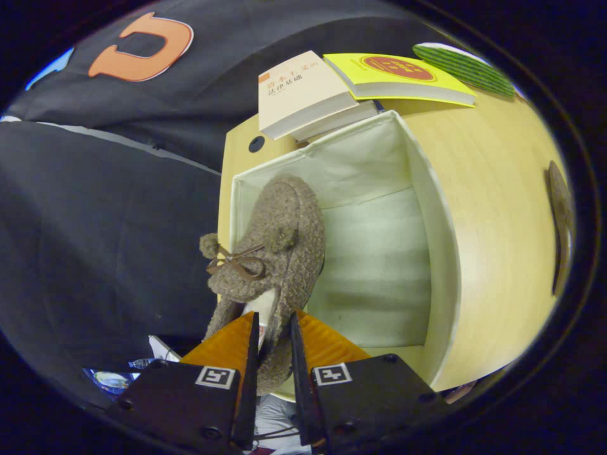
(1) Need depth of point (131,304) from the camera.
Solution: approximately 52.4 cm
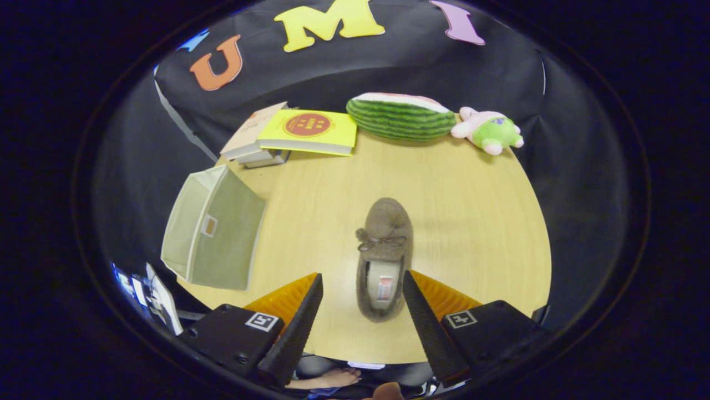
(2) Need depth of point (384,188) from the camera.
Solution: approximately 40.1 cm
